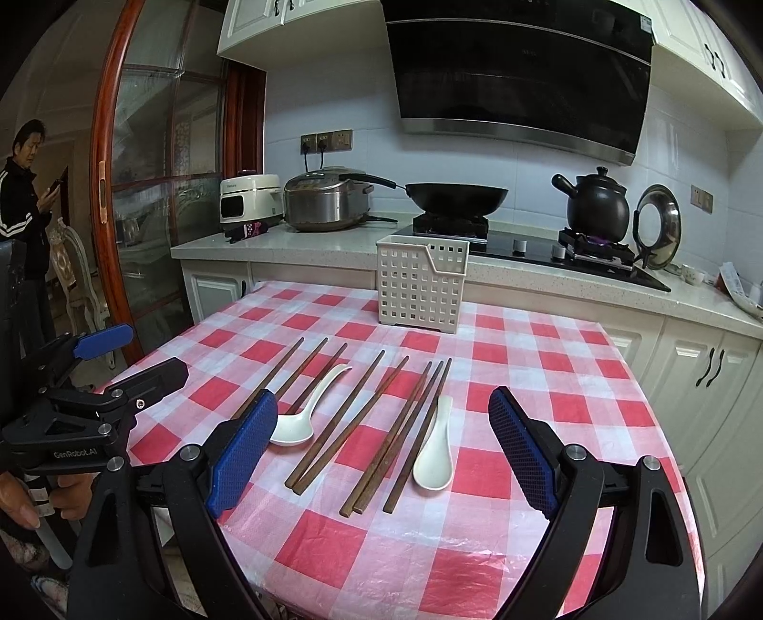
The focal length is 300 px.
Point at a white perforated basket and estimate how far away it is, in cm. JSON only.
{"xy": [419, 272], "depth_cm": 46.9}
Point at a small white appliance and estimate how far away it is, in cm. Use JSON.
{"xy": [247, 197], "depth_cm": 96.7}
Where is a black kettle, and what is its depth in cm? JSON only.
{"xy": [597, 205], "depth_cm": 61.8}
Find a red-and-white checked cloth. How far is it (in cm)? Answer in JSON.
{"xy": [451, 552], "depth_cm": 16.9}
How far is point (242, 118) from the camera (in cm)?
111.2
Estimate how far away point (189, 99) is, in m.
0.820
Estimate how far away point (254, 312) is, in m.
0.572
